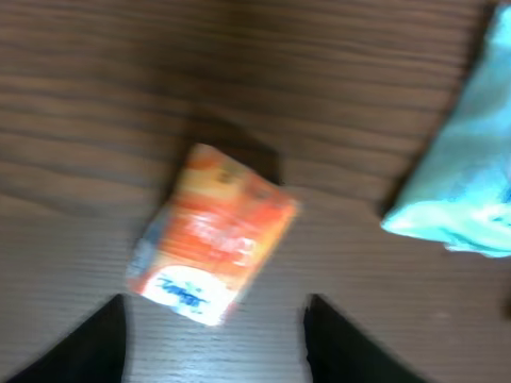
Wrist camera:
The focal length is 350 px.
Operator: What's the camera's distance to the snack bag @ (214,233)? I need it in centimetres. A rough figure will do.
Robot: It's about 15 cm away.
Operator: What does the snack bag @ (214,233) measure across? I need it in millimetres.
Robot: I'd say 51 mm.
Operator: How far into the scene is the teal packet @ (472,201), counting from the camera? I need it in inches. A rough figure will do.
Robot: The camera is 6 in from the teal packet @ (472,201).
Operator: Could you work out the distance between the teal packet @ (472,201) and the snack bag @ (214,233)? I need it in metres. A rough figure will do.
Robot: It comes to 0.12 m.
